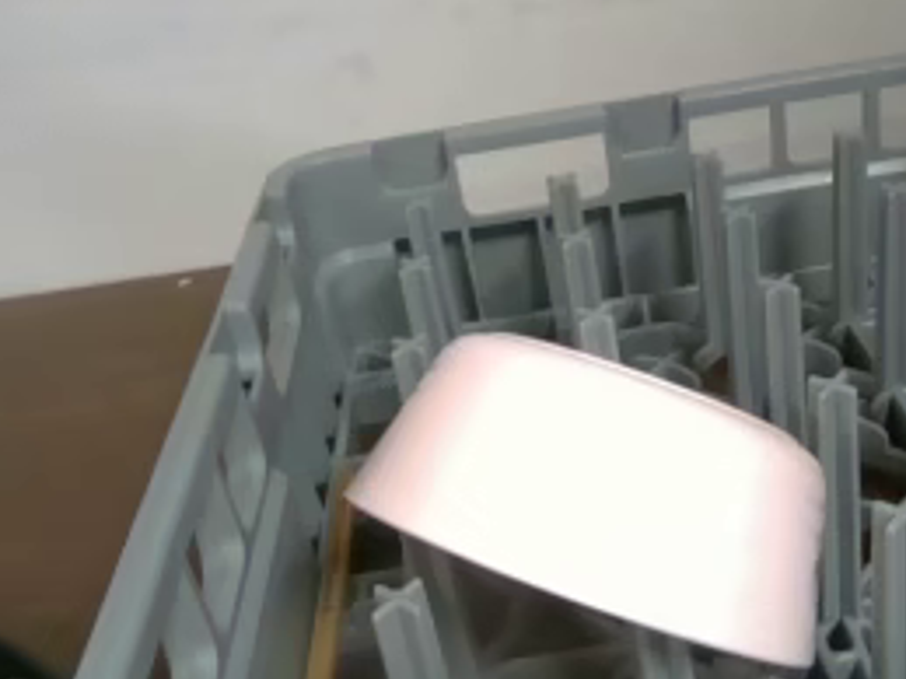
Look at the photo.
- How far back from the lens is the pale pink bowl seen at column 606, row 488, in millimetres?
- 235mm
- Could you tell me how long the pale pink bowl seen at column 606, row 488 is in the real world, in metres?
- 0.100m
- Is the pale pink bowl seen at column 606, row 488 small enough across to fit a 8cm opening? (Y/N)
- Y
